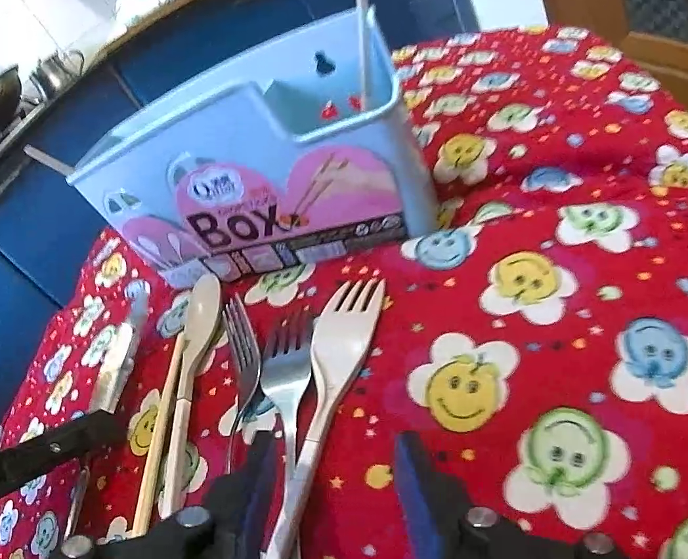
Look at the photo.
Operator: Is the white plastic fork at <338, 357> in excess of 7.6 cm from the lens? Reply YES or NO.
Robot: YES
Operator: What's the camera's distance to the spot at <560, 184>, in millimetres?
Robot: 199 mm
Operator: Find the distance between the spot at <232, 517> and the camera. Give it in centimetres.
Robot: 7.4 cm
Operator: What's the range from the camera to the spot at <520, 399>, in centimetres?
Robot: 12.0 cm
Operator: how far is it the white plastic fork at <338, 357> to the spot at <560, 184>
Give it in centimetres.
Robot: 15.7 cm
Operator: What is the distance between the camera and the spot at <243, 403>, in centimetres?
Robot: 16.2 cm
